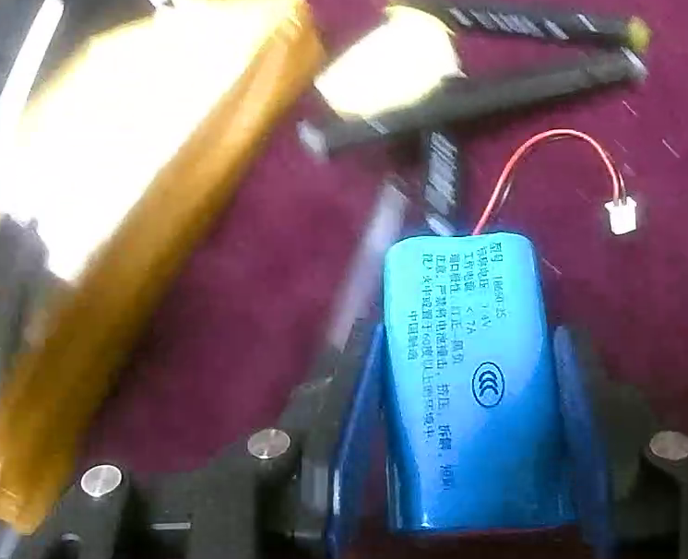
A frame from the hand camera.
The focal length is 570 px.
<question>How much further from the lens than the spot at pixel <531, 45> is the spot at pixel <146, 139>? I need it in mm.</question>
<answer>Approximately 85 millimeters.</answer>
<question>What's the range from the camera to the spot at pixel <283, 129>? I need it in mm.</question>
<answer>The spot at pixel <283, 129> sits about 292 millimeters away.</answer>
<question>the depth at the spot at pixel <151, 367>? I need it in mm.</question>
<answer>Depth: 229 millimeters.</answer>
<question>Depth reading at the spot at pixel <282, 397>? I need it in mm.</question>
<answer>The depth is 194 millimeters.</answer>
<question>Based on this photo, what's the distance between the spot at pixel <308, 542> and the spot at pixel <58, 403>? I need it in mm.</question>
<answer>Somewhere around 173 millimeters.</answer>
